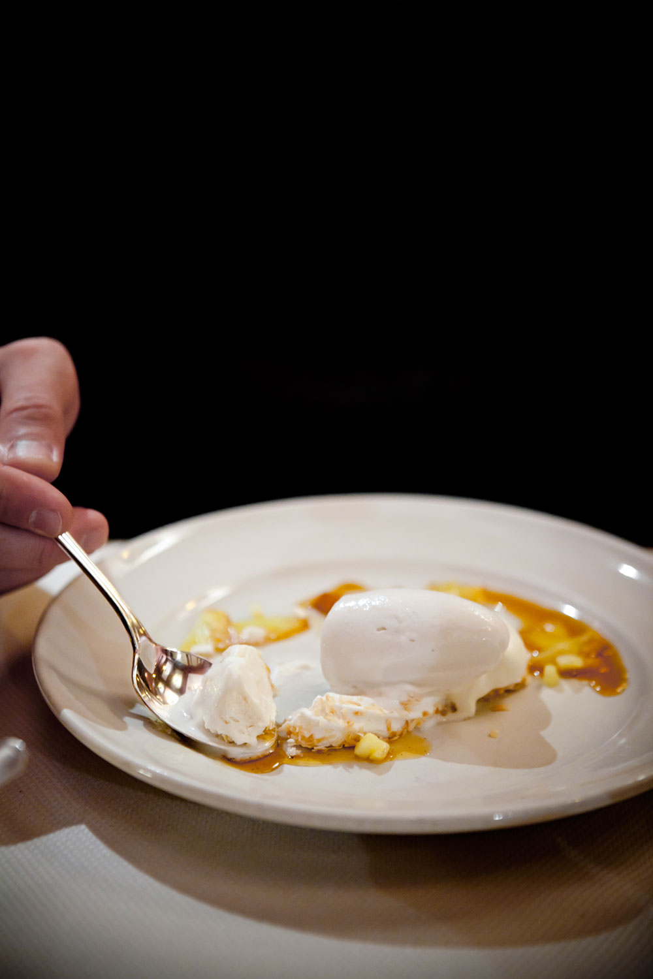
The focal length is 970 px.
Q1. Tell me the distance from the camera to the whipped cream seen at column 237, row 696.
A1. 32.2 centimetres

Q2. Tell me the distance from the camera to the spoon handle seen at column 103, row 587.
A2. 36.1 centimetres

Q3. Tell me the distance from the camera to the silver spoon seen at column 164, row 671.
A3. 35.6 centimetres

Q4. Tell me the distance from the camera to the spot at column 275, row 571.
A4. 46.7 centimetres

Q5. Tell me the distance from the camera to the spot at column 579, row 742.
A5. 33.0 centimetres

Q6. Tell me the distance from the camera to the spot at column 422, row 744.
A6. 33.0 centimetres

